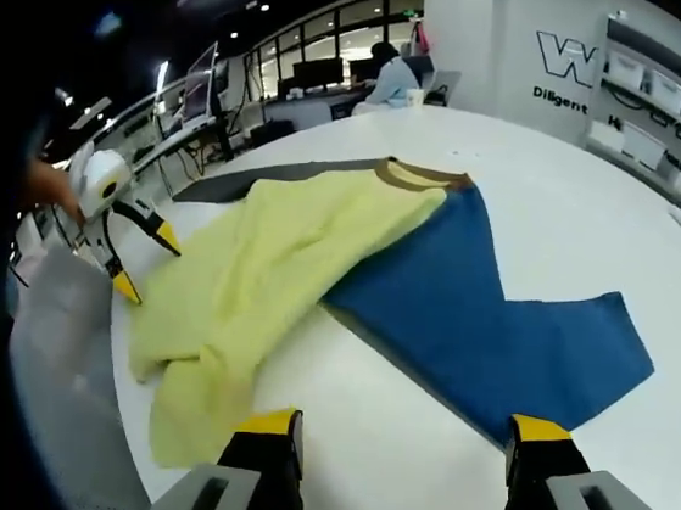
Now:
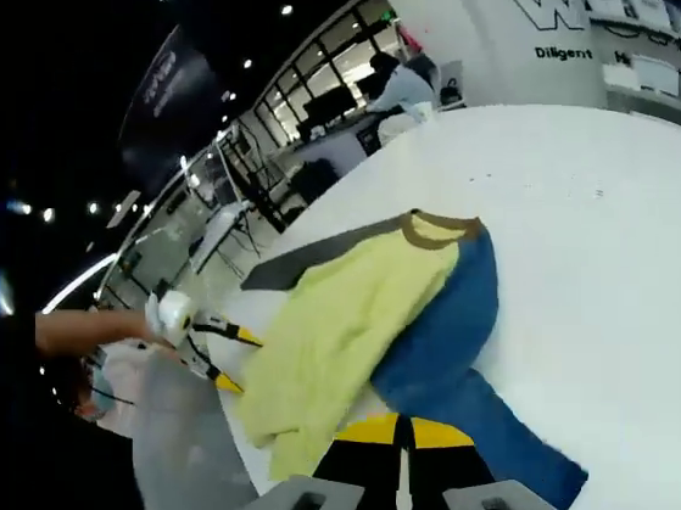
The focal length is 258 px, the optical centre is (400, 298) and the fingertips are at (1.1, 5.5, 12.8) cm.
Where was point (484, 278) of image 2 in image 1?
[472, 223]
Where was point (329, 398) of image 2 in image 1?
[256, 319]
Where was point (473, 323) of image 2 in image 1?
[457, 261]
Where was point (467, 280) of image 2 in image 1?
[451, 222]
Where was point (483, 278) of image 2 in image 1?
[470, 223]
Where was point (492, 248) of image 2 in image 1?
[482, 201]
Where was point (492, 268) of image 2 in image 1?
[484, 218]
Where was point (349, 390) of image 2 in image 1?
[287, 310]
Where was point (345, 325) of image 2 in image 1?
[295, 239]
